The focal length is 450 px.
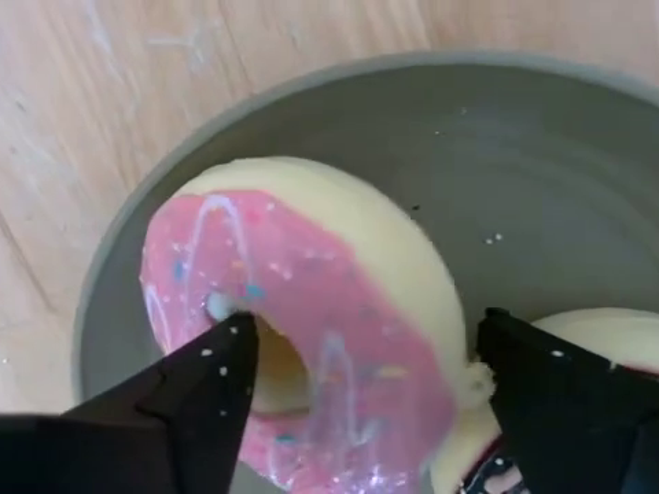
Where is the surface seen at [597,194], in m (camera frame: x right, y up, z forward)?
(0.069, 0.014, 0.113)

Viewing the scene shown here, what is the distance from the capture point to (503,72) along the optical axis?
109mm

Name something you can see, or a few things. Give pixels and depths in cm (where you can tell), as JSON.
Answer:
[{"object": "grey plate", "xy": [542, 151], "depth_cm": 11.2}, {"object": "pink donut", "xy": [295, 275], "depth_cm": 9.3}, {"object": "ring", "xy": [433, 342]}]

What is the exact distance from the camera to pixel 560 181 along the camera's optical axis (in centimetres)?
11.4

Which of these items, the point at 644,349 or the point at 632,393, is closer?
the point at 632,393

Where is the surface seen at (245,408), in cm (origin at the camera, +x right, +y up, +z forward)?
(-1.8, -3.4, 9.2)

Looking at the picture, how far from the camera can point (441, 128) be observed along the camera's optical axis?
113 mm

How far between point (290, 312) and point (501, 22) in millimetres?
85

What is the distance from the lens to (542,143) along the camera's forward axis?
111 millimetres

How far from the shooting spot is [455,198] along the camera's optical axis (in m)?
0.12

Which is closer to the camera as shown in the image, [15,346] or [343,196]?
[343,196]

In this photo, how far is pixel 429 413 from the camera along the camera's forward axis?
0.10 meters

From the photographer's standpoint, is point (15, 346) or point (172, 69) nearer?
point (172, 69)

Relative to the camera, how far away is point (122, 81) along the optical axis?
4.88 inches

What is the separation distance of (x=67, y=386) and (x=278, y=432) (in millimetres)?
107

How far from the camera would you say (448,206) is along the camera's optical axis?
12.1 centimetres

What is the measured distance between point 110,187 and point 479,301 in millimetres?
117

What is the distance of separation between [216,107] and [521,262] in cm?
9.5
